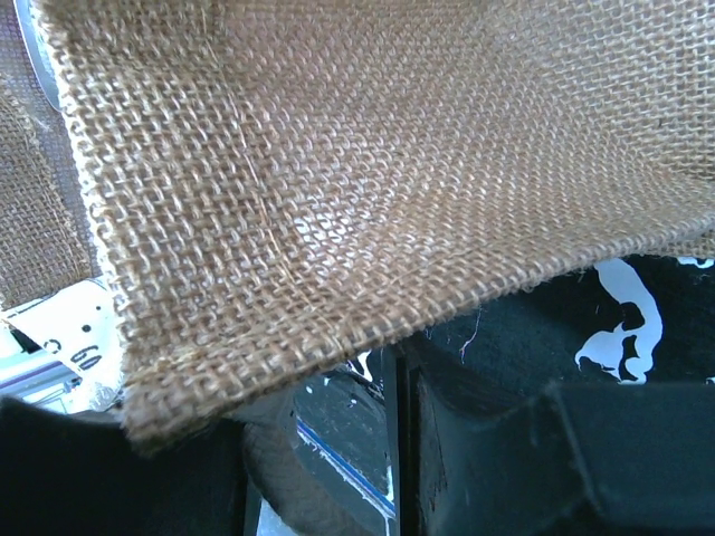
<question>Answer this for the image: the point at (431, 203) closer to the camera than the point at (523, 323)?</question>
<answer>yes</answer>
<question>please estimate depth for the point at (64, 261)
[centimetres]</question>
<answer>15 cm</answer>
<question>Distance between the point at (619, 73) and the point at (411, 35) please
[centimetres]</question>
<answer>6 cm</answer>
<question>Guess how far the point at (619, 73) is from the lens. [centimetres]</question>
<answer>11 cm</answer>
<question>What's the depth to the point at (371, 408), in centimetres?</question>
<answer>27 cm</answer>
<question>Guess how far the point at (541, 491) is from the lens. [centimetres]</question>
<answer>4 cm</answer>
